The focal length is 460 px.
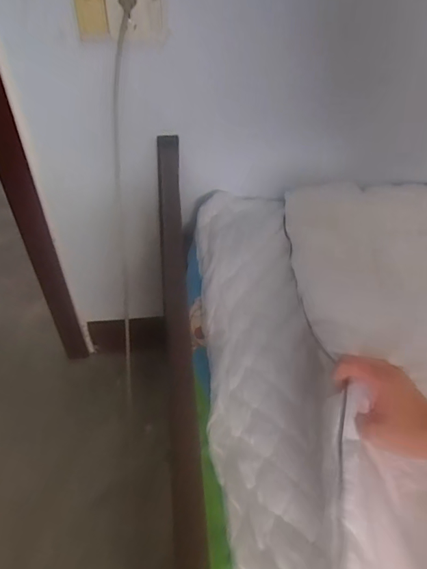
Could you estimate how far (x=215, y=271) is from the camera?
2.700 ft

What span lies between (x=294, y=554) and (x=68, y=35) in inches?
31.88

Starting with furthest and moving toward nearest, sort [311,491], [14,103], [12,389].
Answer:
1. [12,389]
2. [14,103]
3. [311,491]

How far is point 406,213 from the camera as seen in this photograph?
3.213ft

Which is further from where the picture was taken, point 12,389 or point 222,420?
point 12,389

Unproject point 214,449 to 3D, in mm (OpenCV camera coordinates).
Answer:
(1, 227, 635)

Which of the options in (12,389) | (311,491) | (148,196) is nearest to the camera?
(311,491)

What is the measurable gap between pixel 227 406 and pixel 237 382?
4.5 cm

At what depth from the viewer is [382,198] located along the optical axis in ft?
3.244

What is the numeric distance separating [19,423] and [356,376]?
3.739 ft

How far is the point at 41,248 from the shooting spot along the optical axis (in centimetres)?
104.3

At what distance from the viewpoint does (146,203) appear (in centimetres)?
107.1

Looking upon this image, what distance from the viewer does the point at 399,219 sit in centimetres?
96.4

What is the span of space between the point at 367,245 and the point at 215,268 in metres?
0.309

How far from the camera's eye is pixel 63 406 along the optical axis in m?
1.352

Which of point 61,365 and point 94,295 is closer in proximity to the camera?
point 94,295

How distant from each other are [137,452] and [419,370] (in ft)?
2.898

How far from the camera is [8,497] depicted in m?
1.211

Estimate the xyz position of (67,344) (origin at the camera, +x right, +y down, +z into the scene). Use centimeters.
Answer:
(-43.6, 17.9, 137.2)

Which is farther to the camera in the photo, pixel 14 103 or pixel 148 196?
pixel 148 196

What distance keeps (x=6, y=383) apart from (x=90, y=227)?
609 mm

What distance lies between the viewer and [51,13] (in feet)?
2.257

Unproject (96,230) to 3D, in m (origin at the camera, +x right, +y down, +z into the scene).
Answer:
(-0.270, -0.125, 1.058)
